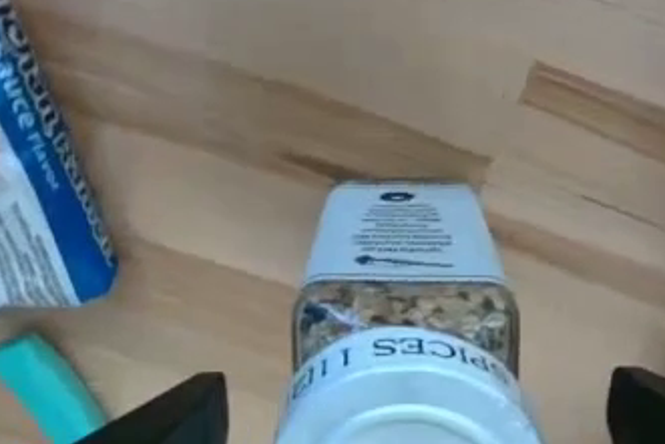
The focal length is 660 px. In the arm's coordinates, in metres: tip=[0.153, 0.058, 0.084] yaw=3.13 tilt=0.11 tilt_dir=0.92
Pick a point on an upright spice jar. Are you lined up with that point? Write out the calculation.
Upright spice jar: pixel (406, 416)
Spot straight below the gripper: (436, 407)
Error right in the image ≈ -0.005 m
Error up in the image ≈ 0.008 m
Image right, in the arm's axes = (cos(yaw), sin(yaw)) = (cos(3.13), sin(3.13)) = (-1.000, 0.012)
Image up, in the arm's axes = (-sin(yaw), cos(yaw)) = (-0.012, -1.000)
Move = error right × image right + error up × image up = -0.005 × (-1.000, 0.012) + 0.008 × (-0.012, -1.000) = (0.005, -0.008) m
Goal = tip + move = (0.153, 0.058) + (0.005, -0.008) = (0.158, 0.050) m
Distance to move = √(0.005² + (-0.008)²) = 0.009 m
Lined up (within 0.02 m)? 0.009 < 0.02, so yes
